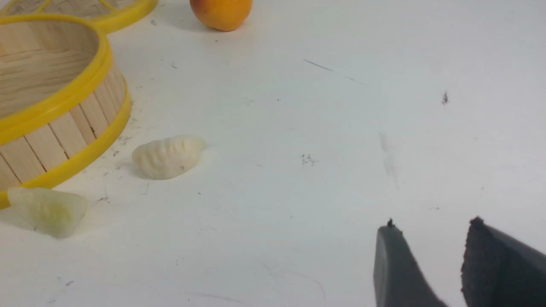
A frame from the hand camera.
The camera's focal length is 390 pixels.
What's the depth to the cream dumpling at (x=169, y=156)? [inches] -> 12.1 inches.
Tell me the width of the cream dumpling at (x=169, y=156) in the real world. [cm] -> 3.2 centimetres.
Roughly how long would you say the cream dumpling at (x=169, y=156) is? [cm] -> 5.5 centimetres.
